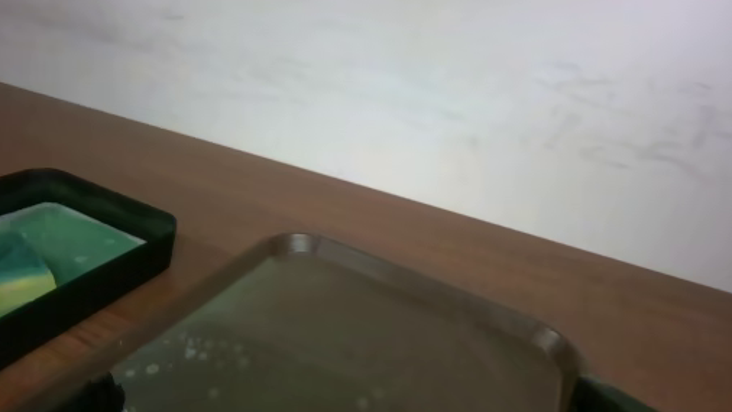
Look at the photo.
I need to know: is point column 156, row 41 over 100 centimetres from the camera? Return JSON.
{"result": false}
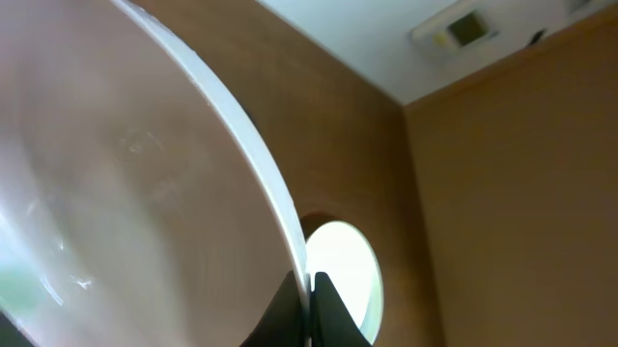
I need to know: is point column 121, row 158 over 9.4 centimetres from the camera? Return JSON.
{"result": true}
